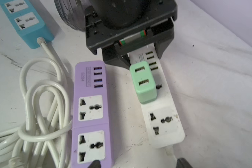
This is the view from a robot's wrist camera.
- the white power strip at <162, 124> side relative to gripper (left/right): right
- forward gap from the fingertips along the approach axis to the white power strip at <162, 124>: 7.9cm
